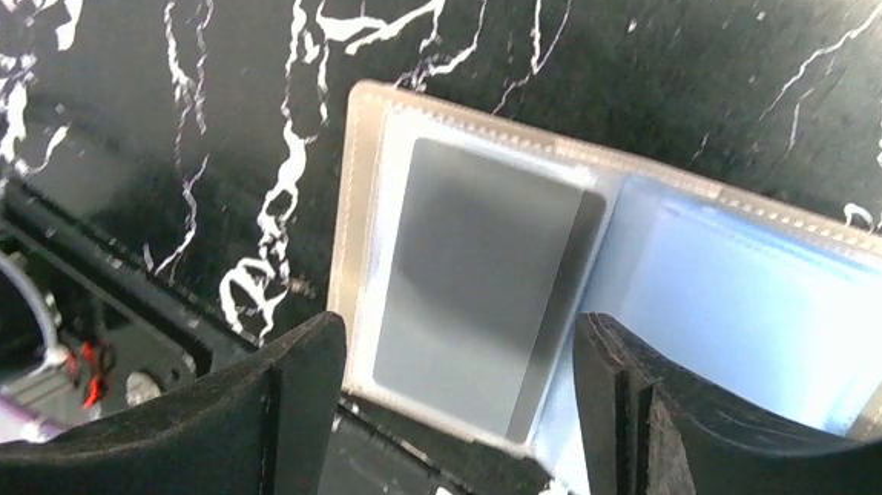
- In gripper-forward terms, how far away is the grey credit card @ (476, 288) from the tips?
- ~20 mm
